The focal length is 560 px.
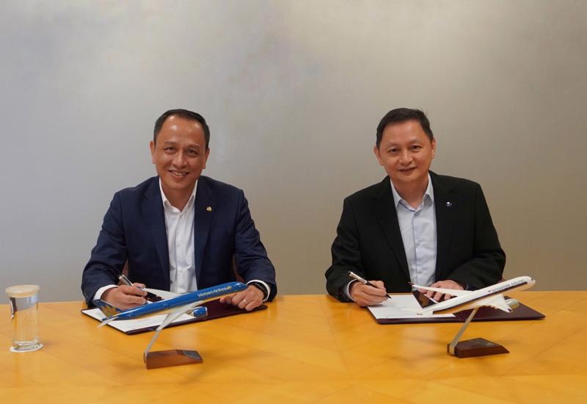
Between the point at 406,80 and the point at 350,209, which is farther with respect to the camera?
the point at 406,80

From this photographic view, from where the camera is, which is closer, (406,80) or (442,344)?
(442,344)

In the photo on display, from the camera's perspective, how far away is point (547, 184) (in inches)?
195

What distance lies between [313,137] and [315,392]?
3426 millimetres

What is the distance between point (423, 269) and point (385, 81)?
87.8 inches

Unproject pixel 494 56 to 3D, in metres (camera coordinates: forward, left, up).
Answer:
(4.85, -1.75, 1.26)

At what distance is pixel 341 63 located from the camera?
15.8 ft

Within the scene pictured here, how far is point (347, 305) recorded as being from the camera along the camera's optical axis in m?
2.60

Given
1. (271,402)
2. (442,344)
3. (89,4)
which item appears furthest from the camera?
(89,4)

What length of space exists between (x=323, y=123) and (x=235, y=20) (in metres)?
1.15

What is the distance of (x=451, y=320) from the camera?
229 centimetres

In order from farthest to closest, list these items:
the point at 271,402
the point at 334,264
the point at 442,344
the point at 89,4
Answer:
the point at 89,4 → the point at 334,264 → the point at 442,344 → the point at 271,402

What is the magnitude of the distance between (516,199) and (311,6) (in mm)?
2481

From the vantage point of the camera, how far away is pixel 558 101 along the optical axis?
489 cm

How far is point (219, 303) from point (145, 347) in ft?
1.93

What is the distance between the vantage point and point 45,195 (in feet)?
15.6

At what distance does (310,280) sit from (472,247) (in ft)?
6.98

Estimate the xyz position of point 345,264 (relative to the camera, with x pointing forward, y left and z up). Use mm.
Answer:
(3031, -282, -342)

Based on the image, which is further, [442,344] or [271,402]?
[442,344]

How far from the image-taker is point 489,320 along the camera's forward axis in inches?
89.8

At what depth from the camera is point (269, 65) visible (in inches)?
188

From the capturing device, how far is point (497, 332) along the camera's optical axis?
84.5 inches

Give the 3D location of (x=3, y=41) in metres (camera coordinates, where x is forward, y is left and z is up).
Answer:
(4.62, 2.41, 1.33)
